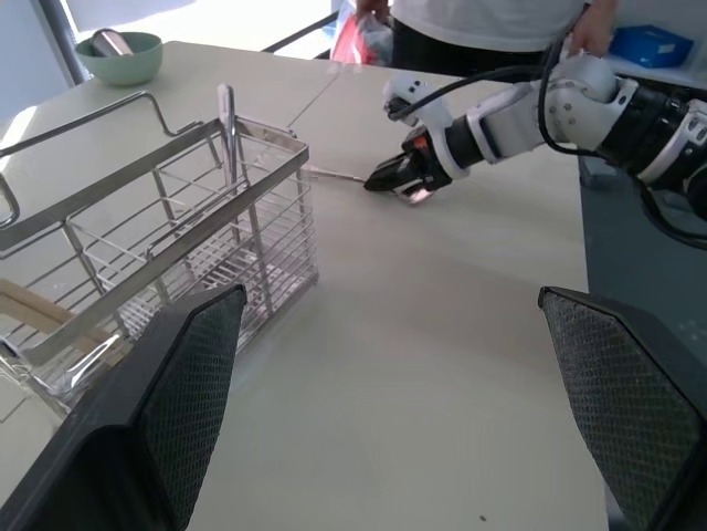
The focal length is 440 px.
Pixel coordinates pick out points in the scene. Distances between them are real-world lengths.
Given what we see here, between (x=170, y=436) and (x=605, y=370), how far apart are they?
7.3 cm

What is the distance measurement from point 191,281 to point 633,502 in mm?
328

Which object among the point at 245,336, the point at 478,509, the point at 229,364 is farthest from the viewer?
the point at 245,336

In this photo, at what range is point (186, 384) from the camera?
69 mm

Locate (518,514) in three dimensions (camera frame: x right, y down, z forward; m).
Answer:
(0.097, 0.147, 0.256)

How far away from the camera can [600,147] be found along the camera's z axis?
1.135 ft

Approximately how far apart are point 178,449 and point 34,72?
113.5 centimetres

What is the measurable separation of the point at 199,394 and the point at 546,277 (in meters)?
0.376

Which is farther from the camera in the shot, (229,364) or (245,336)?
(245,336)

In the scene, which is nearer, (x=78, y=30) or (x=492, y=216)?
(x=492, y=216)

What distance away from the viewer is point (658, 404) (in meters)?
0.063

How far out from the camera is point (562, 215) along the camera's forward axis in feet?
1.524

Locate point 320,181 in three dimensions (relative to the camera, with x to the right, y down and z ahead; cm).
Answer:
(-3.8, -9.7, 50.5)

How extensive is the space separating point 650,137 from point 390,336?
245 mm

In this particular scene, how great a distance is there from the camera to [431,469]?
0.903 ft

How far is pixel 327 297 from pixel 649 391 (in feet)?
1.052

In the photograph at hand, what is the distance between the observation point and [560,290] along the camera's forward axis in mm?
99

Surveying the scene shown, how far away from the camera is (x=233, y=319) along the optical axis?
9.4 cm

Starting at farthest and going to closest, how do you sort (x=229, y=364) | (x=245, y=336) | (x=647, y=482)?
(x=245, y=336) → (x=229, y=364) → (x=647, y=482)

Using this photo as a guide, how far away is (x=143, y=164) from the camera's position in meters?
0.287

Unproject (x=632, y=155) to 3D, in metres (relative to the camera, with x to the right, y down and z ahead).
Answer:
(0.214, -0.085, 0.334)

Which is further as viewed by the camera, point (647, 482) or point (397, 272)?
point (397, 272)

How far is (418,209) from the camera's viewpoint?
1.533 feet
